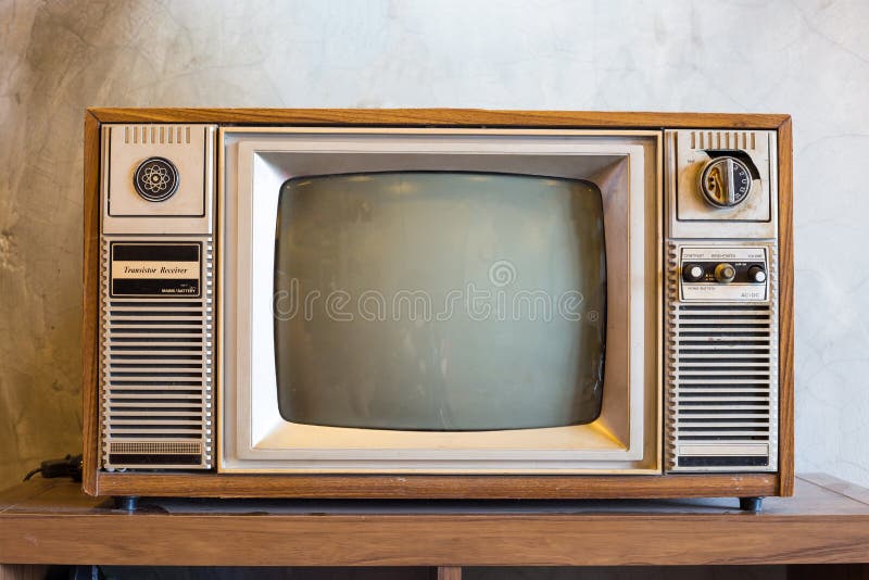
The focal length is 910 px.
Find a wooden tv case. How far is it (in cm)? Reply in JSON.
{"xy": [418, 483], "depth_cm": 87.7}
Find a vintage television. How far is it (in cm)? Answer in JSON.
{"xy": [436, 304], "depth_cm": 89.9}
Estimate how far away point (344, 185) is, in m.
0.908
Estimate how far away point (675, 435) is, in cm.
87.3
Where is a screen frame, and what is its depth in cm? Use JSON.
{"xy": [455, 446], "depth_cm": 88.3}
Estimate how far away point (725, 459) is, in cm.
87.5
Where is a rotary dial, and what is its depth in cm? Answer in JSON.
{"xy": [725, 181], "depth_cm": 86.2}
